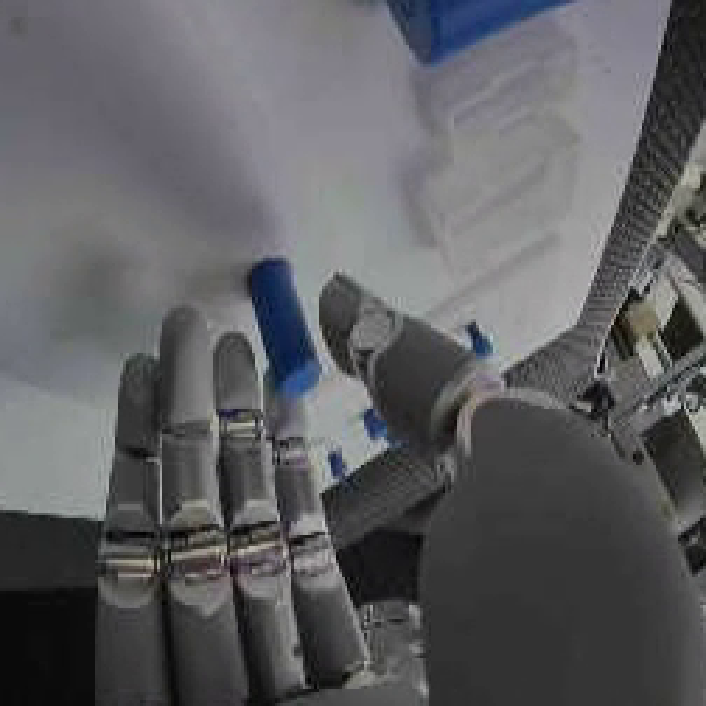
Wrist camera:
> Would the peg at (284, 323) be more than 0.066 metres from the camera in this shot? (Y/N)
Y
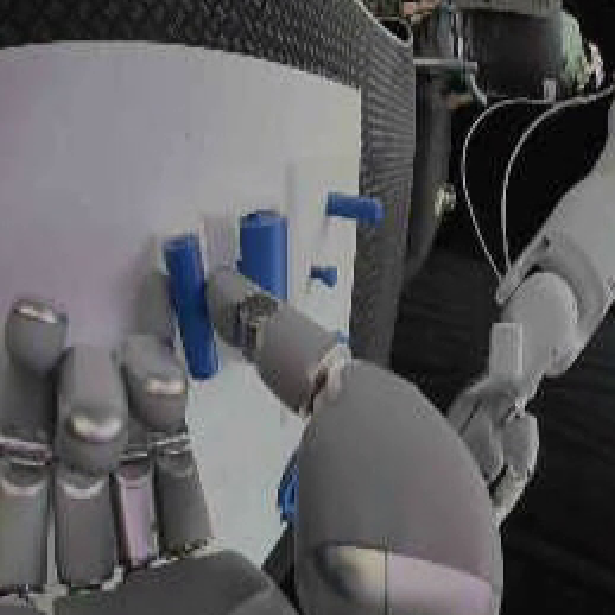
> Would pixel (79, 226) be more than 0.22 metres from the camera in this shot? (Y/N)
N
